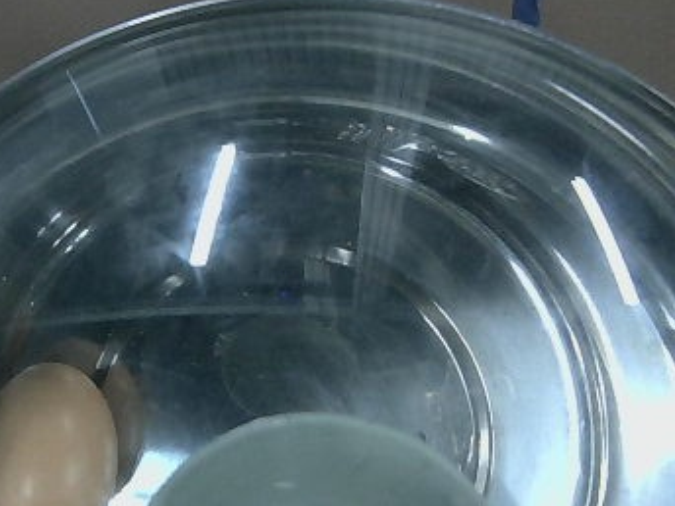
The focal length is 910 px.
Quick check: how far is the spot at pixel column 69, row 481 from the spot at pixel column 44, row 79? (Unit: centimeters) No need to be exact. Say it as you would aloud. Twelve centimetres.
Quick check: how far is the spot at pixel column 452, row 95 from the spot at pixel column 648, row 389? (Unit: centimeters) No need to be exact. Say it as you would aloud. Ten centimetres.
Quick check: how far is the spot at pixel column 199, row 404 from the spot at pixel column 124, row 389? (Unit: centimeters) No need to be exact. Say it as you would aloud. Three centimetres.
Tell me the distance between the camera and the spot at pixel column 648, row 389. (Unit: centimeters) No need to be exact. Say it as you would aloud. Twenty-six centimetres.
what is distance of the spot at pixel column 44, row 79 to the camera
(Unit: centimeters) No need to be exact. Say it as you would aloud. Twenty centimetres.
